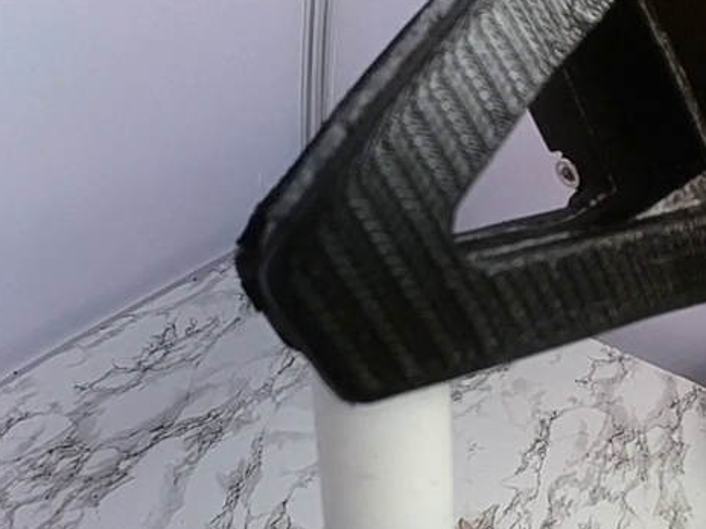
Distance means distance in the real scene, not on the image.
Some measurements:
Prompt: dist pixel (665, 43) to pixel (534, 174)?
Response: It comes to 24.1 in.

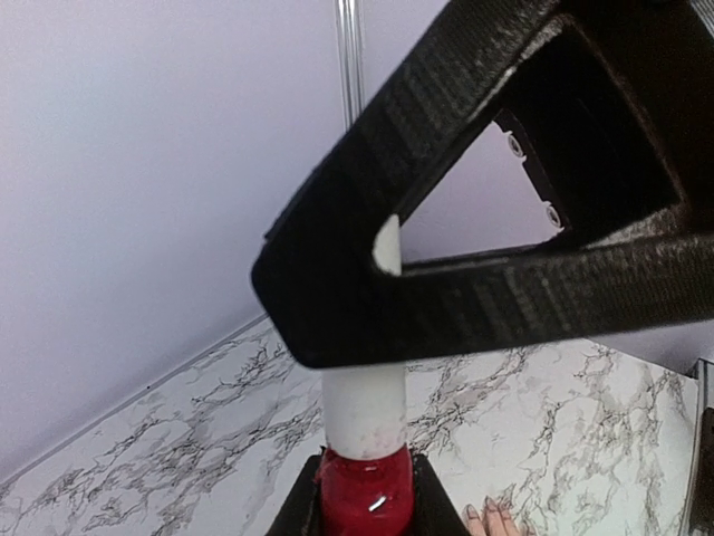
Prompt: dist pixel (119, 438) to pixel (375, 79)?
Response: It comes to 29.6 in.

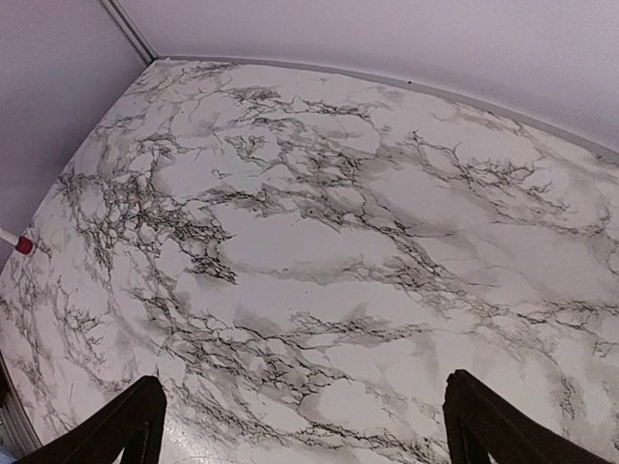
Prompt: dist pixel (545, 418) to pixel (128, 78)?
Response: It comes to 38.4 in.

